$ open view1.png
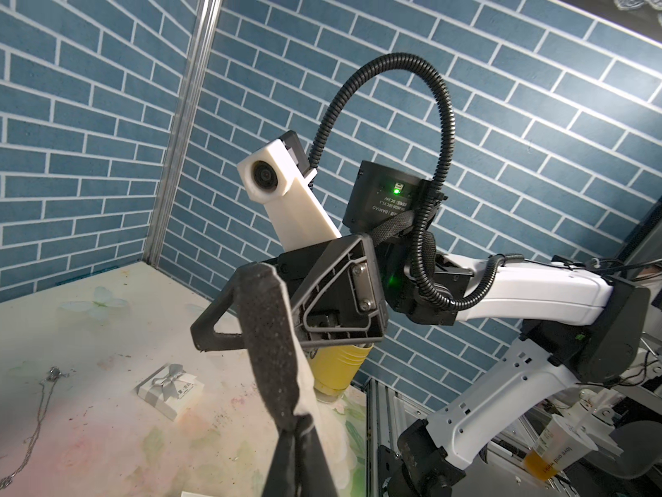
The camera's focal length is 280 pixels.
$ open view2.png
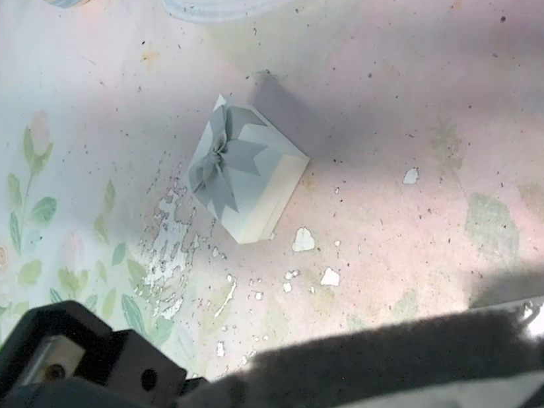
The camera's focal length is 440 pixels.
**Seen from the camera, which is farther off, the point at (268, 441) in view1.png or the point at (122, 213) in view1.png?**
the point at (122, 213) in view1.png

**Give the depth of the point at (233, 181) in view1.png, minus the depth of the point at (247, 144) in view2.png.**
38.3 centimeters

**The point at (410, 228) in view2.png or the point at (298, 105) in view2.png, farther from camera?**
the point at (298, 105) in view2.png

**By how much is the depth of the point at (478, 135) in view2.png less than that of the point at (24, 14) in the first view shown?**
9.5 centimeters

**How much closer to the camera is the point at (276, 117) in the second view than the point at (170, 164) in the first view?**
34.0 centimeters

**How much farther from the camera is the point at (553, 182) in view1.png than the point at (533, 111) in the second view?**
40.8 centimeters

